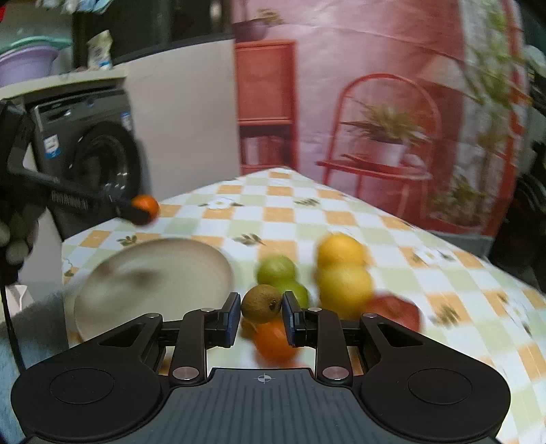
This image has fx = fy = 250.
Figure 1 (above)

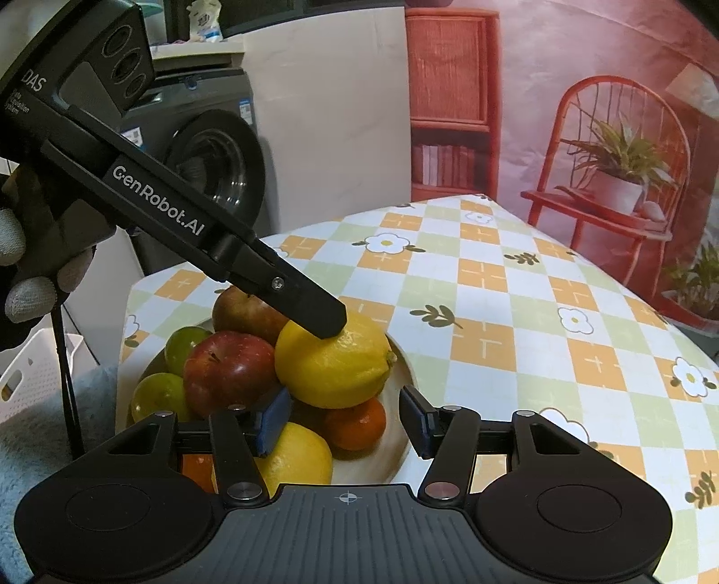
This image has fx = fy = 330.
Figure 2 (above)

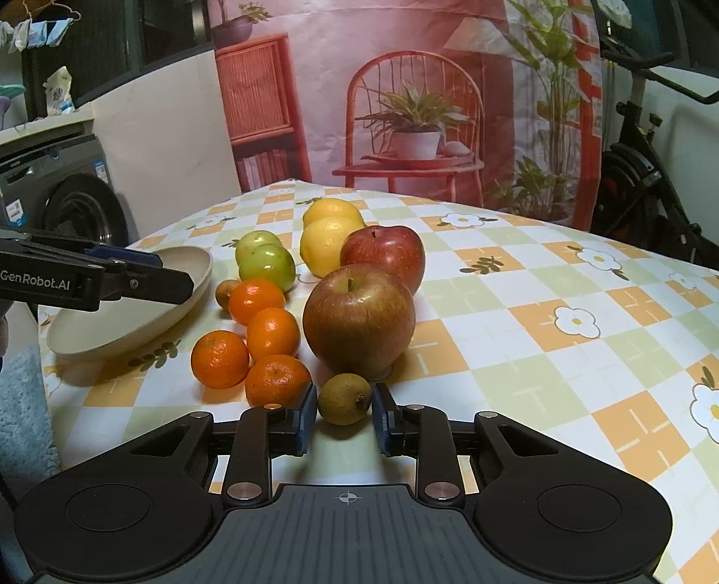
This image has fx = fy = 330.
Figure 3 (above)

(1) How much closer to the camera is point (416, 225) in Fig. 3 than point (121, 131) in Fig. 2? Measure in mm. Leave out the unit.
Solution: 217
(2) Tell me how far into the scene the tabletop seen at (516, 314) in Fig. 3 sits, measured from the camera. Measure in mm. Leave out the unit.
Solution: 229
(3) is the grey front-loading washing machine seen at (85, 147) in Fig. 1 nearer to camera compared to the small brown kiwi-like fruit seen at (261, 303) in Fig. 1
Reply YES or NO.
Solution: NO
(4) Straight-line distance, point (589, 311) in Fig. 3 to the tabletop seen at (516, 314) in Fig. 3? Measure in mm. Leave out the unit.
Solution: 69
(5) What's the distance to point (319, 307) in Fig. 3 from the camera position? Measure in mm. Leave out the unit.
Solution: 177
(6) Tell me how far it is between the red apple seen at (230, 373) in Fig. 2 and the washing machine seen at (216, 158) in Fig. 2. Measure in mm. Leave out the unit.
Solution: 1114
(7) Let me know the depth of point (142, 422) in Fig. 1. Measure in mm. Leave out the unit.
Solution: 38
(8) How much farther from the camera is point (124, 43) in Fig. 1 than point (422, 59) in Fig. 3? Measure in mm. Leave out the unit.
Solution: 283
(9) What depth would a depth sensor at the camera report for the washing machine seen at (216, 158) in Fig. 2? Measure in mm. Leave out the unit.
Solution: 1031
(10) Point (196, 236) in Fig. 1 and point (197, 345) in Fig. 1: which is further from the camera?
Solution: point (196, 236) in Fig. 1
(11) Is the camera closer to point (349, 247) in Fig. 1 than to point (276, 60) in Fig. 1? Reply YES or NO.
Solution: YES
